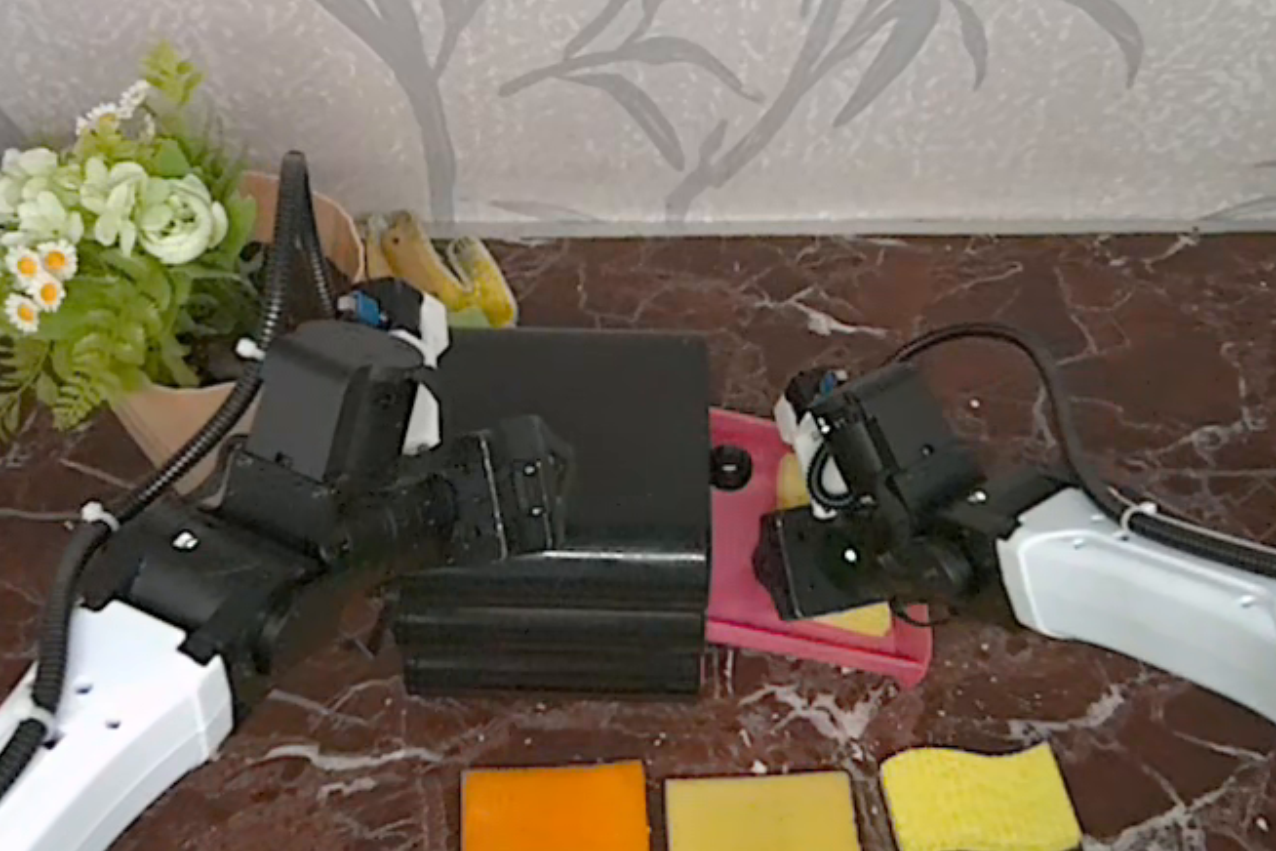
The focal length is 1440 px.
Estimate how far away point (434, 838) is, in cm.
89.7
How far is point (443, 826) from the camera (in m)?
0.902
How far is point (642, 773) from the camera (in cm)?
91.8
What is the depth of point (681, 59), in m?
1.143
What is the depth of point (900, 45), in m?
1.140
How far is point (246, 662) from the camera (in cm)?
54.9
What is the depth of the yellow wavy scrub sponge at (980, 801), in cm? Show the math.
True size ≈ 11.0 cm
Opposite edges: (892, 809), (1067, 793)
Apparent size = sqrt((1067 - 892)^2 + (809 - 793)^2) = 176 px
Distance = focal length * true size / apparent size = 1440 * 11.0 / 176 = 90.0 cm
